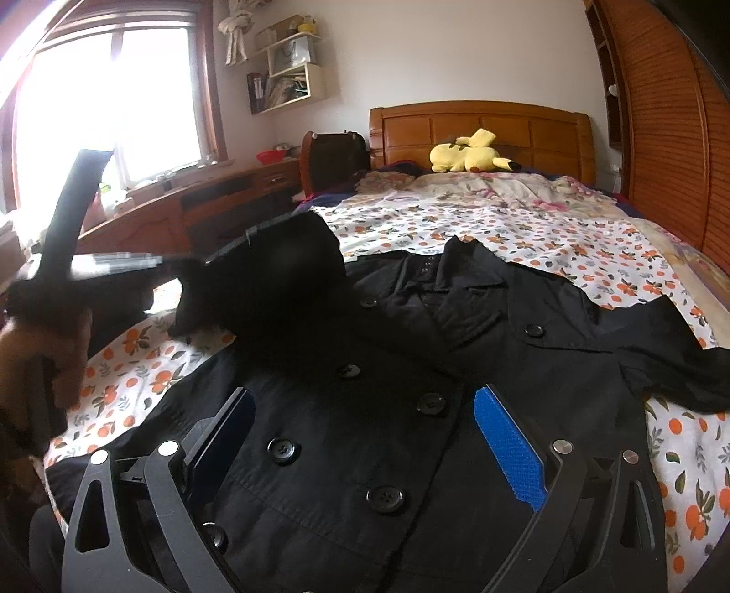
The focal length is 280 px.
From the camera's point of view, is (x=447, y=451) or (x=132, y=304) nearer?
(x=447, y=451)

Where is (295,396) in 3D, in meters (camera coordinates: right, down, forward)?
(-0.066, 0.082, 0.253)

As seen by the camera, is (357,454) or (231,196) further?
(231,196)

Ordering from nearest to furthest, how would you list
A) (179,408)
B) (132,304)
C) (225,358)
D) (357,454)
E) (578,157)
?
(357,454), (179,408), (225,358), (132,304), (578,157)

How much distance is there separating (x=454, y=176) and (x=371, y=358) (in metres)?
1.33

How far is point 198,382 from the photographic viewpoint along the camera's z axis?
26.3cm

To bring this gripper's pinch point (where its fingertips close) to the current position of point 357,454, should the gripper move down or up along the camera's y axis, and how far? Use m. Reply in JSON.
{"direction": "down", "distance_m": 0.072}

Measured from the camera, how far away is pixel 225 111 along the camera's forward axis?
147.2 cm

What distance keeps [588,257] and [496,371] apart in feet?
1.44

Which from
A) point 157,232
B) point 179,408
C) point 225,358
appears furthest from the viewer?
point 157,232

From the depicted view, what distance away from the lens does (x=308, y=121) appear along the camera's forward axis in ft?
6.00

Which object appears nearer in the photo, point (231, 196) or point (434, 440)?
point (434, 440)

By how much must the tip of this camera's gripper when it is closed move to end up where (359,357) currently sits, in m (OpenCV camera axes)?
(-0.007, 0.014, 0.166)

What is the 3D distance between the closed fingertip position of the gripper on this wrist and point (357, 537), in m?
0.10

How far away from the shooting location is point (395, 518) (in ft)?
0.46

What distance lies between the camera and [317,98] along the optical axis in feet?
5.29

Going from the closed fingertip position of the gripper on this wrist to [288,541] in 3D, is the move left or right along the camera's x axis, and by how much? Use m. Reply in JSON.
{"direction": "left", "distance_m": 0.051}

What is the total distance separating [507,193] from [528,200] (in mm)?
124

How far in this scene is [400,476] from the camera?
0.17 metres

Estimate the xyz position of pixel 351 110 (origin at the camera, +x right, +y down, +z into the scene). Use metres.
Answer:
(-0.097, -1.455, 1.666)

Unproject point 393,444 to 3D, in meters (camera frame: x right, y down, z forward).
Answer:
(0.021, 0.102, 0.196)

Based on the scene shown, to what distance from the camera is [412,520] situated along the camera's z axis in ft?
0.45

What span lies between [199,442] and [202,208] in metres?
1.42

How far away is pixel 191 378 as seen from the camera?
26.7 cm

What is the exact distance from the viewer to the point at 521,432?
7.5cm

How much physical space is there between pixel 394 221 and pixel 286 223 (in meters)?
0.57

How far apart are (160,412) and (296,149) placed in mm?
2246
